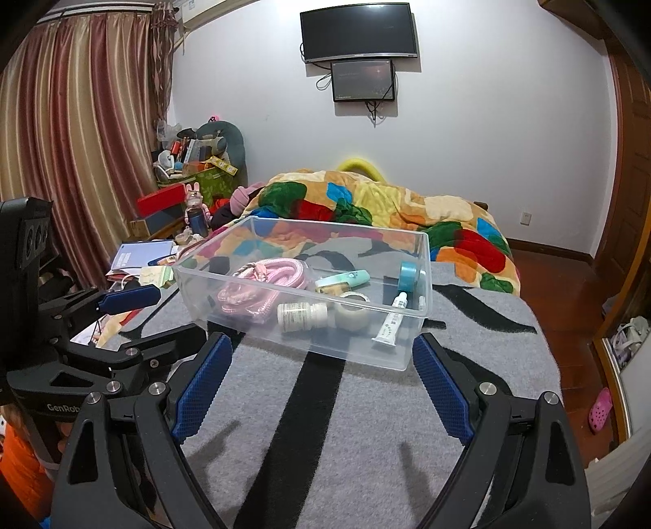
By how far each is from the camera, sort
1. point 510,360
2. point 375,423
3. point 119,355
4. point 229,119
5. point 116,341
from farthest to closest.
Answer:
1. point 229,119
2. point 116,341
3. point 510,360
4. point 375,423
5. point 119,355

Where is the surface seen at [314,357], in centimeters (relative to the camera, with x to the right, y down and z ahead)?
(-0.5, 8.3, 22.8)

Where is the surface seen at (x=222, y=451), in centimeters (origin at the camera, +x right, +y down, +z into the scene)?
(-7.4, 13.7, 14.3)

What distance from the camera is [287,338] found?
234 mm

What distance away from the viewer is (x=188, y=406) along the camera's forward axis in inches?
2.57

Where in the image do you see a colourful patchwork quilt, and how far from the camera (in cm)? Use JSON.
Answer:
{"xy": [366, 203], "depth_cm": 84.8}

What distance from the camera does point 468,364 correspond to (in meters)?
0.20

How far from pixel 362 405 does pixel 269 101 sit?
1936 mm

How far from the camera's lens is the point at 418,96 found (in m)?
1.23

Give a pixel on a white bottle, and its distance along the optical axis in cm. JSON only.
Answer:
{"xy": [302, 316], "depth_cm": 21.0}

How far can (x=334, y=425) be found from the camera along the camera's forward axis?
0.545ft

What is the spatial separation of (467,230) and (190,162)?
1835 millimetres

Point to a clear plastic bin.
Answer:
[366,342]

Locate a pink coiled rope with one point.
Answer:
(256,290)

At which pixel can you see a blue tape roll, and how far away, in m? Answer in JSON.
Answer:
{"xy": [409, 276], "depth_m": 0.287}

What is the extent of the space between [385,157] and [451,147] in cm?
47.4

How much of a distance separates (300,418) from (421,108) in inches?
68.20

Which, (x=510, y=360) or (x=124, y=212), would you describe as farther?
(x=124, y=212)

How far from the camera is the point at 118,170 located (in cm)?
126.2

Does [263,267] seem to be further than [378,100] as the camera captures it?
No

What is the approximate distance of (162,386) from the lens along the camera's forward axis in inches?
2.67

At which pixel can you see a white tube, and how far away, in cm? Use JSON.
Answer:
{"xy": [393, 320], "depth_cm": 18.0}

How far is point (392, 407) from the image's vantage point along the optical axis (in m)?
0.17
